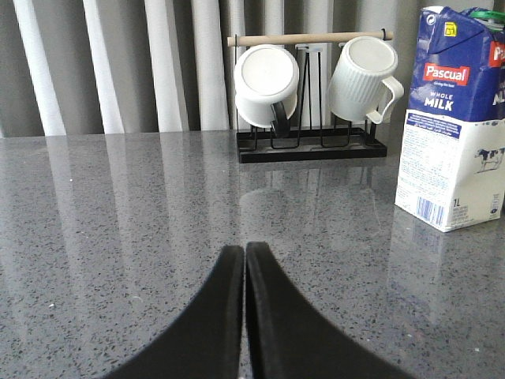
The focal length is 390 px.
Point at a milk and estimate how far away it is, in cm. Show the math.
Position in the image: (455, 118)
Edge pixels: (445, 231), (471, 16)
Size in pixels = sqrt((471 - 445)^2 + (231 - 16)^2) = 217 px
Actual size ≈ 19.3 cm
Depth = focal length * actual size / size in pixels = 390 * 19.3 / 217 = 34.7 cm
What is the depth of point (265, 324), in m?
0.074
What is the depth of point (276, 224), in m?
0.400
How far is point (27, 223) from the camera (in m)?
0.421
